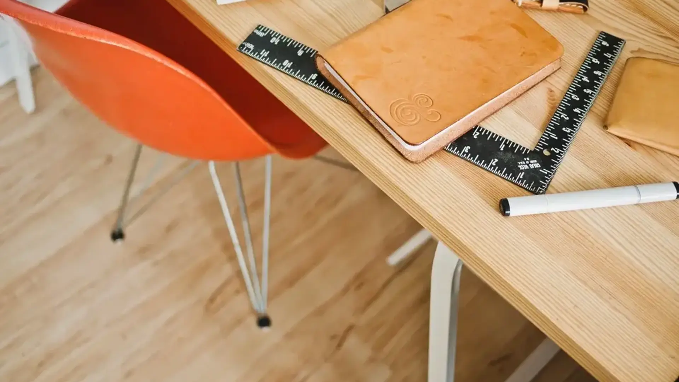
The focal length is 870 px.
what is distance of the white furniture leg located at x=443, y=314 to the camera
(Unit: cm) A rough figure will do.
98
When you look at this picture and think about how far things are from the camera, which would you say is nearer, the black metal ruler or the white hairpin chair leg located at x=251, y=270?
black metal ruler
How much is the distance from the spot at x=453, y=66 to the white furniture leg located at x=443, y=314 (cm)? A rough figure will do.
30
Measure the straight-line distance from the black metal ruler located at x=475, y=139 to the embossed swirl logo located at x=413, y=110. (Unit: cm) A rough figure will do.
7
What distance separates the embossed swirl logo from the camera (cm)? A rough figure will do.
80
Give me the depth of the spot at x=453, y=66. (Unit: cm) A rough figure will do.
83
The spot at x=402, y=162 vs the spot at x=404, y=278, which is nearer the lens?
spot at x=402, y=162
